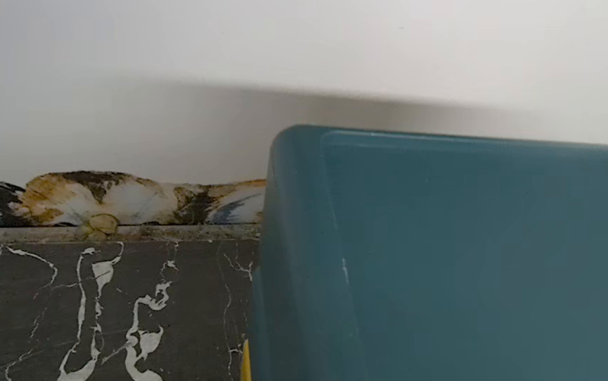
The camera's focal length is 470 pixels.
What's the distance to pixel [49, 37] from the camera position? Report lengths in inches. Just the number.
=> 11.5
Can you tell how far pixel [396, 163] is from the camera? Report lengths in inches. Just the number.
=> 6.1
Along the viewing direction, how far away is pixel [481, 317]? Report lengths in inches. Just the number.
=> 4.9
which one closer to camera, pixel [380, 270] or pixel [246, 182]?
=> pixel [380, 270]
